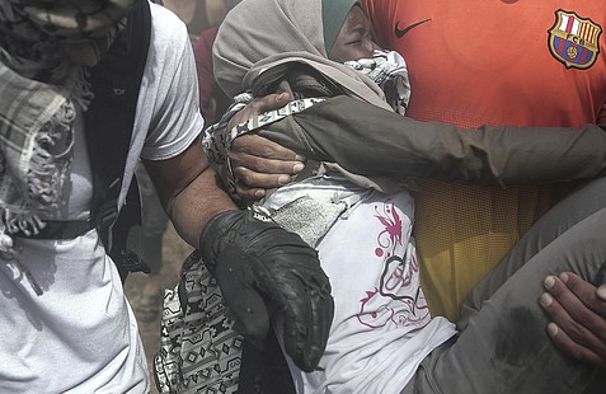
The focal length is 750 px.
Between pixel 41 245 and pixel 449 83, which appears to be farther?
pixel 449 83

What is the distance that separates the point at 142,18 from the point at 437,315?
103 centimetres

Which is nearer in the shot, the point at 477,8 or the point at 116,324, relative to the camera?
the point at 116,324

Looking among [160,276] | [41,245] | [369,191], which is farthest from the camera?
[160,276]

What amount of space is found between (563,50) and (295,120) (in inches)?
26.9

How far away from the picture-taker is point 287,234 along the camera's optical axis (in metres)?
1.68

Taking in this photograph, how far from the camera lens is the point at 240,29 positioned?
6.80ft

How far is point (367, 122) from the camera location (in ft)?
5.80

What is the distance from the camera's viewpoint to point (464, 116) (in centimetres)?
193

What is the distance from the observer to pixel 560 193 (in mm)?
1932

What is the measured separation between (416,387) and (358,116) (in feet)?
2.09

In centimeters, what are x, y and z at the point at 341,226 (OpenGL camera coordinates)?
(9, -7, -179)

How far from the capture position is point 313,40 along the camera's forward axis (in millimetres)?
2017

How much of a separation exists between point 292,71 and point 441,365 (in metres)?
0.84

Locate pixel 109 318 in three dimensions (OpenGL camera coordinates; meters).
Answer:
(-0.40, -0.25, -1.59)

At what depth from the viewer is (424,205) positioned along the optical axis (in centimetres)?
194

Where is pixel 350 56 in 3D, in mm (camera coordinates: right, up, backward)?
(128, 381, -2049)

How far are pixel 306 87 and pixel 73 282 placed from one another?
0.78 m

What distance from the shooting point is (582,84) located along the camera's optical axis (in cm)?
185

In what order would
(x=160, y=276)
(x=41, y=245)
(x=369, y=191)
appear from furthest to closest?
1. (x=160, y=276)
2. (x=369, y=191)
3. (x=41, y=245)

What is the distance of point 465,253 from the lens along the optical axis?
1.92 meters

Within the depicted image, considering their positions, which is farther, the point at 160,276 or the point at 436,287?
the point at 160,276

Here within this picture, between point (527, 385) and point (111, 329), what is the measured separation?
0.90 m
